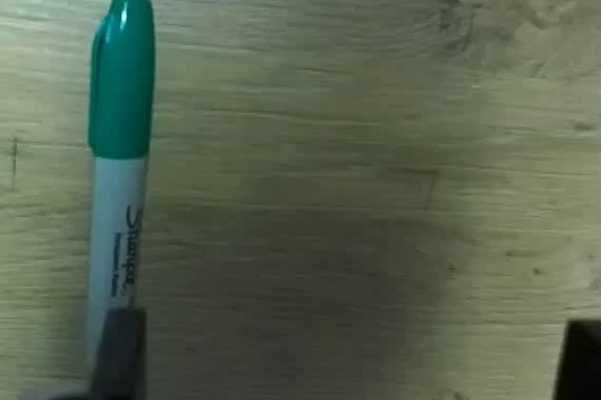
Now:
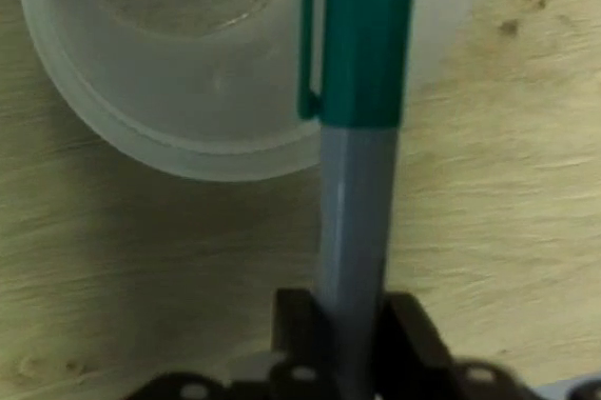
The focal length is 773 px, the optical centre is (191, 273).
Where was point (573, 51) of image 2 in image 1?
out of view
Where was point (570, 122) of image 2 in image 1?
out of view
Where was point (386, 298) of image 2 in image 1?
on the gripper
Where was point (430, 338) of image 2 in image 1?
on the gripper
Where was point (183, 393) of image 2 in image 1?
on the gripper
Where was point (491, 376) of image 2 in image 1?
on the gripper
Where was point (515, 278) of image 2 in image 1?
out of view
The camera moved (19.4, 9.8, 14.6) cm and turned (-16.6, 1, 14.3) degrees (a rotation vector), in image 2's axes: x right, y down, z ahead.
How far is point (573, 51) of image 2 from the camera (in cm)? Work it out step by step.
Match in image 1: out of view, so can't triangulate
Depth ≈ 31.3 cm
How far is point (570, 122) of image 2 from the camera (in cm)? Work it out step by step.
Match in image 1: out of view, so can't triangulate
Depth ≈ 33.3 cm
